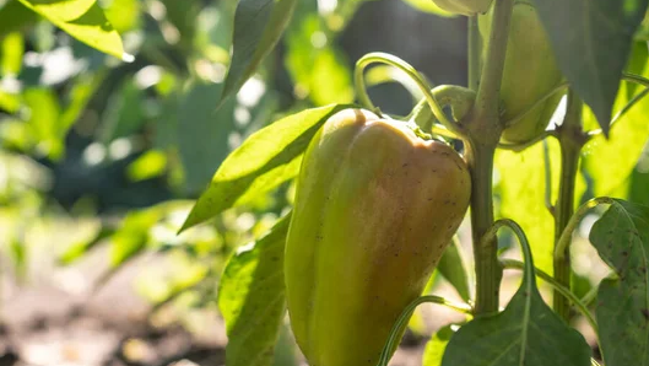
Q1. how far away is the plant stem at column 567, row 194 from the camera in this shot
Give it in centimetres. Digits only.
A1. 61

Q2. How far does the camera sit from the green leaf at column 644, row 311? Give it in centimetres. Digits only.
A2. 49

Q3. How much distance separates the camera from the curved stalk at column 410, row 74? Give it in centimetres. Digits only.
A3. 54

